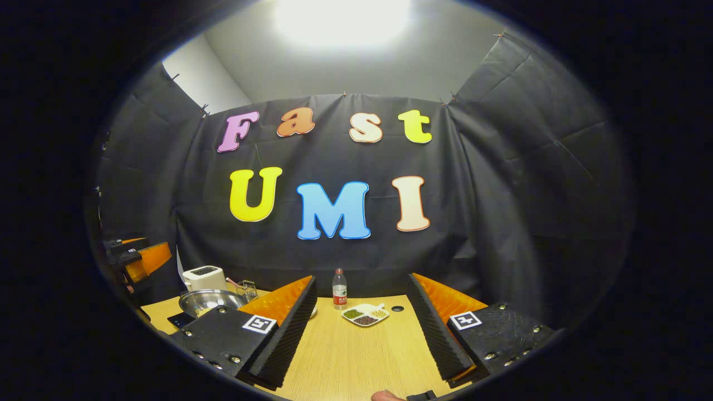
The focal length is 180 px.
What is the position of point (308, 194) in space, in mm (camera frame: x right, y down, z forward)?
(-245, -55, 864)

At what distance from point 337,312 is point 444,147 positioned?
1129 mm

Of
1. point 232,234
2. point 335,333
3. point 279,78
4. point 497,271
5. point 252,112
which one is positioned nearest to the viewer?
point 335,333

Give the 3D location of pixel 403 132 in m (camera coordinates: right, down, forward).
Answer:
(0.266, -0.483, 0.965)

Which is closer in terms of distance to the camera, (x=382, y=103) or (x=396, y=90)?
(x=382, y=103)

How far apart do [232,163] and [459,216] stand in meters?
1.323

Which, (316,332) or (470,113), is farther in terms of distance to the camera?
(470,113)

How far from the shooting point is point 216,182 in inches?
31.93

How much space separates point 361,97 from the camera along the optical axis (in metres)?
1.022

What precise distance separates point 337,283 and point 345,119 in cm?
98.8

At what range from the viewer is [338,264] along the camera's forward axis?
79.3 cm

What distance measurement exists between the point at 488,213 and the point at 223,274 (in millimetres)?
1277

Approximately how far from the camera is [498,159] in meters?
0.647

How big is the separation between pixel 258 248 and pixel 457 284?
1.028m

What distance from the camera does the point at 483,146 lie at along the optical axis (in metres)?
0.737

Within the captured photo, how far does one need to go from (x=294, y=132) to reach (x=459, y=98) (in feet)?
3.732

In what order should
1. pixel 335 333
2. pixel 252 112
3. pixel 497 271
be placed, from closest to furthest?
pixel 335 333, pixel 497 271, pixel 252 112

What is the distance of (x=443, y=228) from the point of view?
828 mm

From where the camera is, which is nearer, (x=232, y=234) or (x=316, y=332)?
(x=316, y=332)

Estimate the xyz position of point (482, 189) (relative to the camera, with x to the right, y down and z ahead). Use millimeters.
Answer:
(612, -83, 732)

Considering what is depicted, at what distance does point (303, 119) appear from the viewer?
3.089 feet

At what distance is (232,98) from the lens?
1.618 meters

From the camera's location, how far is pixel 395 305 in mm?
642
